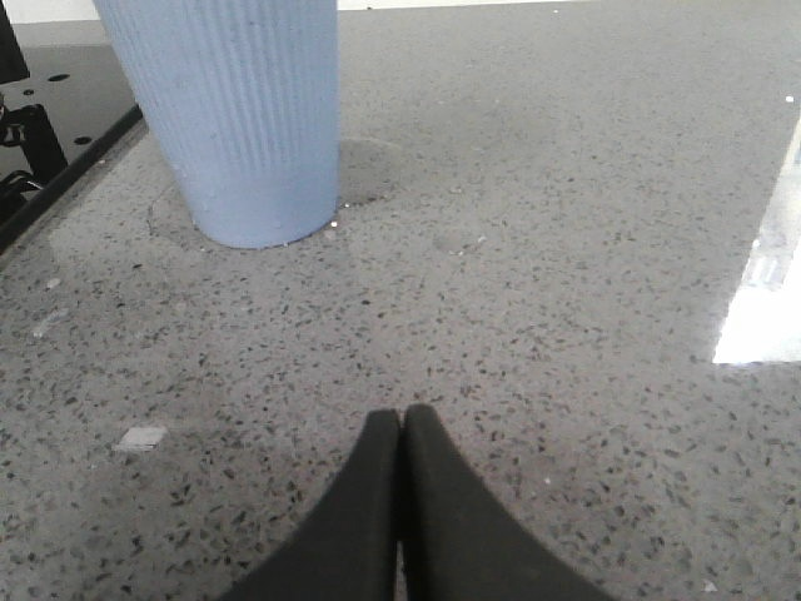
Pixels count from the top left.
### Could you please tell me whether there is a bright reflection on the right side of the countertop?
Yes, there is.

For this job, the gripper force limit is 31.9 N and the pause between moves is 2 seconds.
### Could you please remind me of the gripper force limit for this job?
31.9 N

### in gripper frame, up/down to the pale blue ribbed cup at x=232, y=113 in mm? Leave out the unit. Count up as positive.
+55

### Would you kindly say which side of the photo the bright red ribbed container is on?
It's on the left, but it's pale blue, not red.

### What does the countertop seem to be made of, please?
It seems to be made of speckled grey stone, perhaps granite.

